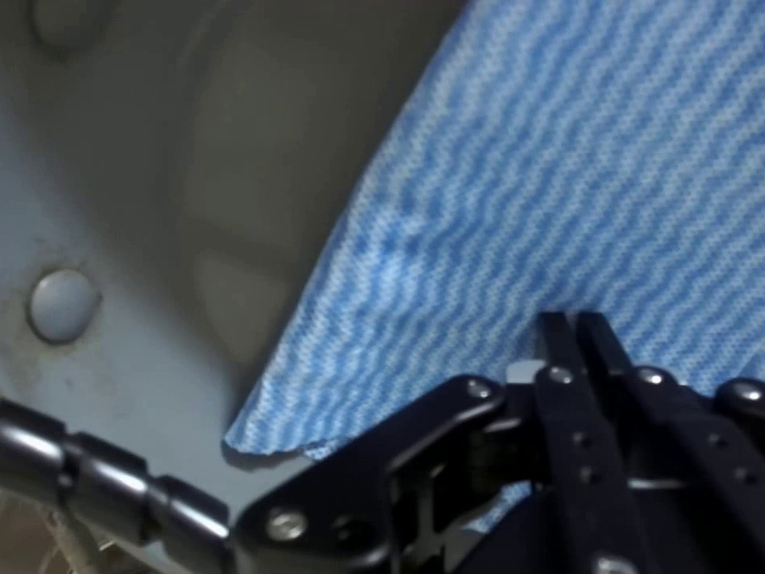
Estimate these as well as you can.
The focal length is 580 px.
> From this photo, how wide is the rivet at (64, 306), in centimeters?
1.5 centimeters
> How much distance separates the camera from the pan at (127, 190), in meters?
0.128 meters
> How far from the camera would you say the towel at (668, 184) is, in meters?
0.140 meters
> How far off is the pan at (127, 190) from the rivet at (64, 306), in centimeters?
2.8 centimeters
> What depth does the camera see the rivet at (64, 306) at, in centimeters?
12.0 centimeters
